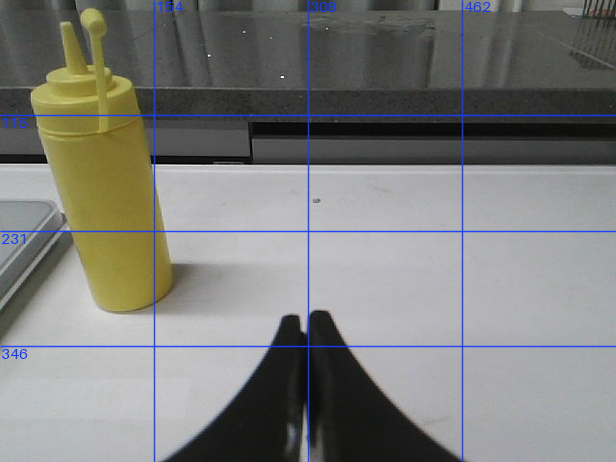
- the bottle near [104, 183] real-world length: 20.1 cm
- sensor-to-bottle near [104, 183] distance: 30.4 cm
